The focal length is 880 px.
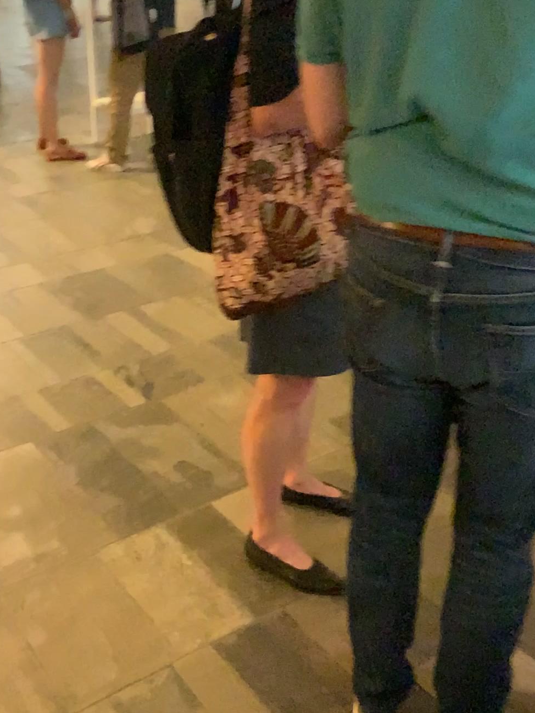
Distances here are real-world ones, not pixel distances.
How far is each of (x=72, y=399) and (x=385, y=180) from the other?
1840 mm

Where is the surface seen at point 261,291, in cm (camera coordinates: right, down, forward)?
(-1, -12, 164)

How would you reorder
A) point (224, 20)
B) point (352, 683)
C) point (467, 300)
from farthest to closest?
point (352, 683) → point (224, 20) → point (467, 300)

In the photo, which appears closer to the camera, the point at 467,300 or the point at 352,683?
the point at 467,300

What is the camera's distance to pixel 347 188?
4.16ft

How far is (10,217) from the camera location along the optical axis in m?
4.50

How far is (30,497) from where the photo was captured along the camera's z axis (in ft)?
7.74

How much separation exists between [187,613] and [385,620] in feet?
1.96

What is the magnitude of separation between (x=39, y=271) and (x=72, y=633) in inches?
87.6

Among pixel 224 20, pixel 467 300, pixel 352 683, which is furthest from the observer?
pixel 352 683

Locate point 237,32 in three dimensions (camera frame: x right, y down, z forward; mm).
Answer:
(-53, -552, 1523)

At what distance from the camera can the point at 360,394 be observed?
1449 mm

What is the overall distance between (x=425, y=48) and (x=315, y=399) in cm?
120

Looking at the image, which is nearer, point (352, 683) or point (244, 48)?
point (244, 48)

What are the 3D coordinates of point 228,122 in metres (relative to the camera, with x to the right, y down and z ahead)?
(-0.07, -0.41, 1.56)

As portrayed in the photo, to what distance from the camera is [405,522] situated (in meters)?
1.45

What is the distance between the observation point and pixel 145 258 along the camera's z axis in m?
3.92

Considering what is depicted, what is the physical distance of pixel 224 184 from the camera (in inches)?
63.4

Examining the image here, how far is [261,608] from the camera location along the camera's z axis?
1979mm

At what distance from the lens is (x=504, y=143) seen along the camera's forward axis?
1094 millimetres

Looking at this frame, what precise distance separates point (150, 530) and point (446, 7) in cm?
154

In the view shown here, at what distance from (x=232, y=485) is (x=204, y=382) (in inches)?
23.1
